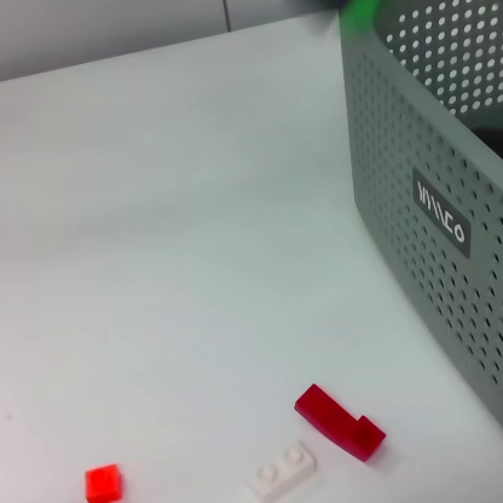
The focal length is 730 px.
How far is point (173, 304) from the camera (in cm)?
46.6
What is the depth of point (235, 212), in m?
0.531
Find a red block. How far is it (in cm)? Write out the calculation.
Pixel: (104, 480)
Edges: (86, 490), (120, 481)
Apparent size = sqrt((120 - 86)**2 + (490 - 481)**2) = 35 px
True size ~ 1.7 cm
Distance = focal length * true size / apparent size = 730 * 1.7 / 35 = 35.5 cm
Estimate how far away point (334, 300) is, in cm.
45.8
